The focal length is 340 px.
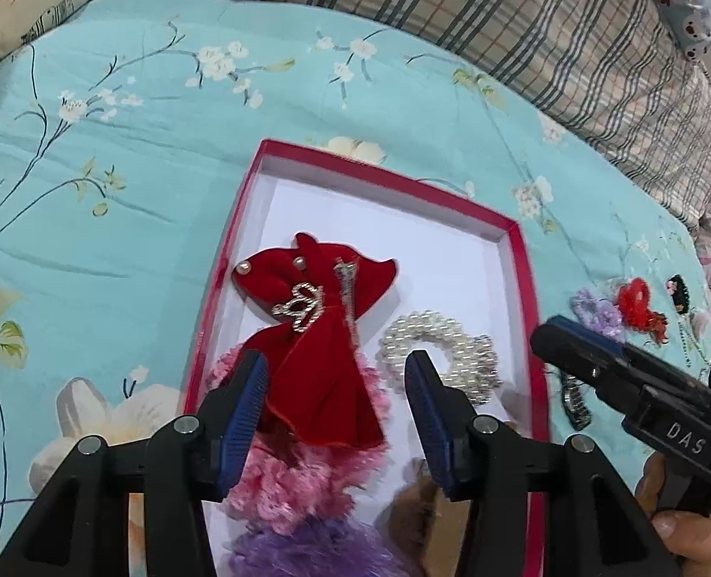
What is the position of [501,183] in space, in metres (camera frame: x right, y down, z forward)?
(0.145, -0.100, 0.306)

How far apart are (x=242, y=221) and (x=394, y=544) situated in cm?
20.6

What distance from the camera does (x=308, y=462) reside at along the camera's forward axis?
0.12 meters

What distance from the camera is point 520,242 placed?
253mm

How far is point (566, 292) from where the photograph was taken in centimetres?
30.4

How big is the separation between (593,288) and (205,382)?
0.38 metres

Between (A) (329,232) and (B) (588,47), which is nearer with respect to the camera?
(A) (329,232)

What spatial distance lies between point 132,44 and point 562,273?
0.47 metres

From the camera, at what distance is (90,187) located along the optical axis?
166mm

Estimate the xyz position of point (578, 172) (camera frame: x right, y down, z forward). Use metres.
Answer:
(0.299, -0.148, 0.369)

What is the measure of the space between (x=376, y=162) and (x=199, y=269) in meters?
0.16

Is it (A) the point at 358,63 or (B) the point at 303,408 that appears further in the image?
(A) the point at 358,63

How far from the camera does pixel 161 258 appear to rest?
172 mm

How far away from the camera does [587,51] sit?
1.013 feet

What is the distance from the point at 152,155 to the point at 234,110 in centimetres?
7.1

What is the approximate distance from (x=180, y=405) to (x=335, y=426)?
0.08m

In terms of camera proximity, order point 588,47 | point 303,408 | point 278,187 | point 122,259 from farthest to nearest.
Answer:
point 588,47 > point 278,187 > point 122,259 > point 303,408

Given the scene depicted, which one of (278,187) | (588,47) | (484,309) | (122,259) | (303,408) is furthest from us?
(588,47)

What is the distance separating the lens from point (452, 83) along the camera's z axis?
11.77 inches

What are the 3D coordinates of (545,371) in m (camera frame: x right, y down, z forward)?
(0.130, 0.058, 0.205)

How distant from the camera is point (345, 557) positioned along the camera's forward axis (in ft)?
0.39

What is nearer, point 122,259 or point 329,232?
point 122,259

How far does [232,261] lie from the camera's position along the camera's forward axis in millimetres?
181
